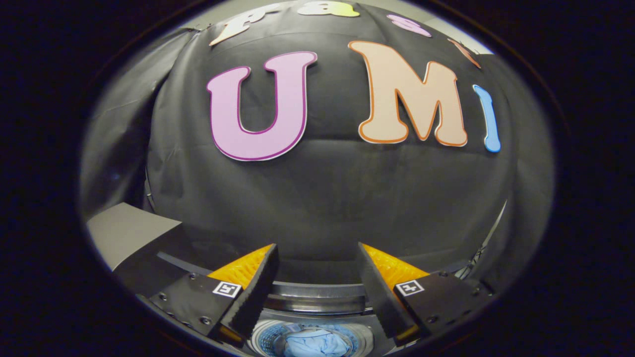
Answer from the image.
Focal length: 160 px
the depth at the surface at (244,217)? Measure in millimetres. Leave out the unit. 341
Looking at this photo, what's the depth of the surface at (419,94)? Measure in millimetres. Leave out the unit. 258
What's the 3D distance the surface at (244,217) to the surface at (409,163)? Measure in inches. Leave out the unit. 15.4
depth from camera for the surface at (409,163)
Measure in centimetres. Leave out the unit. 30.7
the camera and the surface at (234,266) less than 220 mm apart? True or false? True.
